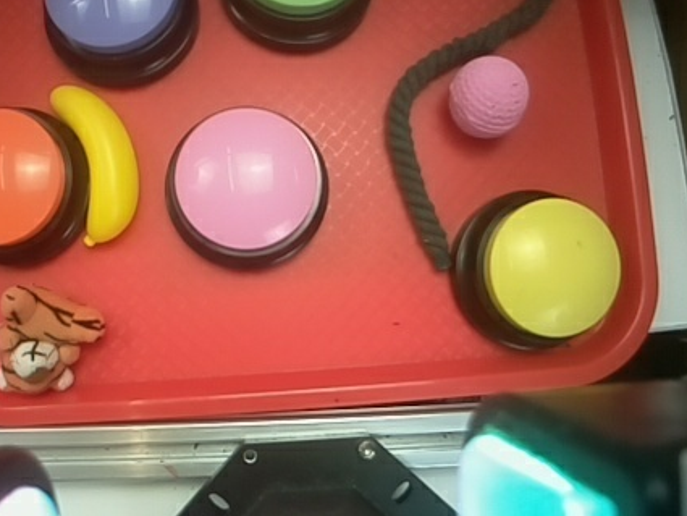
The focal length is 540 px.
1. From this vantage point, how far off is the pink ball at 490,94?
Approximately 31.1 cm.
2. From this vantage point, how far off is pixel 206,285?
Approximately 29.7 cm.
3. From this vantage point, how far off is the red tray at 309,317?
Approximately 30.6 cm.
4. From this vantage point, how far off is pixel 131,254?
Approximately 29.3 cm.
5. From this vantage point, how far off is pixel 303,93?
Approximately 32.1 cm.
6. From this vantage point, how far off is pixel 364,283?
Approximately 31.5 cm.
